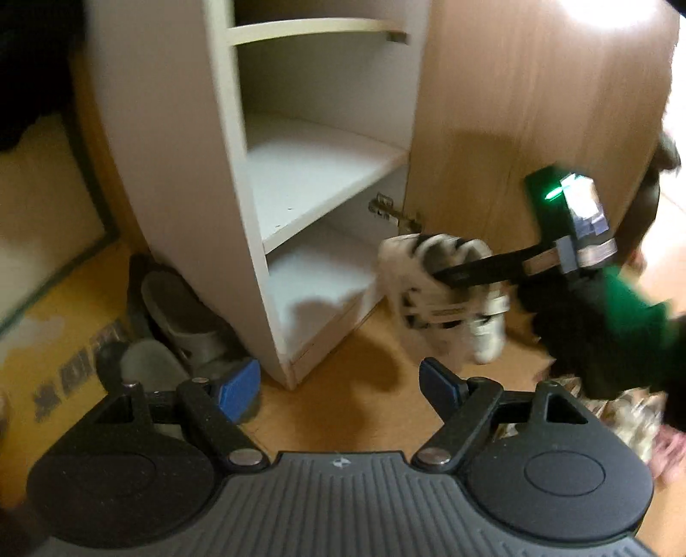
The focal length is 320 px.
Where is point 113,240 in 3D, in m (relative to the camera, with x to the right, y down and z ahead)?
(-0.663, -0.134, 0.753)

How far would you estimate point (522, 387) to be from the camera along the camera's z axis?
47.2cm

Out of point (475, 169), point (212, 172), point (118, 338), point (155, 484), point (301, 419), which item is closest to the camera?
point (155, 484)

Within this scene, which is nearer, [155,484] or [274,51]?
[155,484]

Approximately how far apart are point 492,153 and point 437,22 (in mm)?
182

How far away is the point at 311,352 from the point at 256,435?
15.8 centimetres

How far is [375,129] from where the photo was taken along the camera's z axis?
0.428 meters

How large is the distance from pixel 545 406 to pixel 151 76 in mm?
354

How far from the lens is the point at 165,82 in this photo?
202 mm

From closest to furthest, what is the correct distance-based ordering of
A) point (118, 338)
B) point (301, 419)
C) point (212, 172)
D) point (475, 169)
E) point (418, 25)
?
point (212, 172) < point (418, 25) < point (475, 169) < point (301, 419) < point (118, 338)

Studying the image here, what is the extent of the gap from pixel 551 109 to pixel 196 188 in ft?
1.292

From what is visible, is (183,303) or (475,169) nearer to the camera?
(475,169)

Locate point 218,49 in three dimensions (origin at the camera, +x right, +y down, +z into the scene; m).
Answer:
(-0.079, -0.153, 0.152)

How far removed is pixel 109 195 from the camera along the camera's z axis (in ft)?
1.850

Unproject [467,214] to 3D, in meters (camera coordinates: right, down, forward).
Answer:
(0.182, -0.104, 0.427)

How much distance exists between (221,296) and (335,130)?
12.04 inches

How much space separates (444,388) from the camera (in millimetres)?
110

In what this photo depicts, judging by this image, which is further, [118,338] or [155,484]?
[118,338]

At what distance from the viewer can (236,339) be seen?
1.561 feet

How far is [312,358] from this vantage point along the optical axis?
49.8cm

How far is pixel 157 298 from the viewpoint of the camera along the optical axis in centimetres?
46.5

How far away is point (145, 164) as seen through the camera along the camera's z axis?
1.133 feet

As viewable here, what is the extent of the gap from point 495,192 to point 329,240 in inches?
12.57
